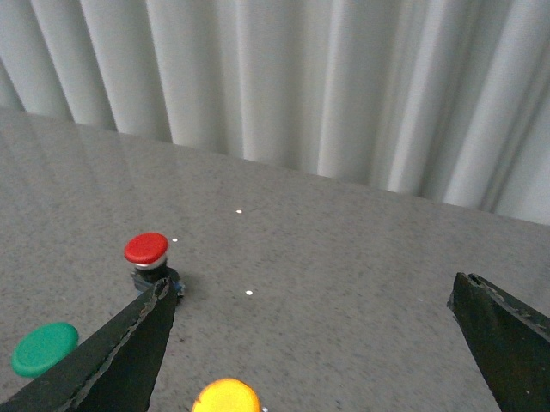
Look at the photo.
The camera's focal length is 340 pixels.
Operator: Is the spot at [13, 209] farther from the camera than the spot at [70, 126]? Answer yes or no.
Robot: no
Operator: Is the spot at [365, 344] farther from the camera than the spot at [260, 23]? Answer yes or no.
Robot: no
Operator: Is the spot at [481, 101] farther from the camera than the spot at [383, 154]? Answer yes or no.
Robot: no
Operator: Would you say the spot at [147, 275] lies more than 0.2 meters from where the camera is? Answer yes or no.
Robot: yes
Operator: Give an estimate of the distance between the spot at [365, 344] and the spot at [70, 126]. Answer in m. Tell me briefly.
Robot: Around 0.780 meters.
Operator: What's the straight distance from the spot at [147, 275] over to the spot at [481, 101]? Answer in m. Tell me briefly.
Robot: Straight line: 0.449 meters.
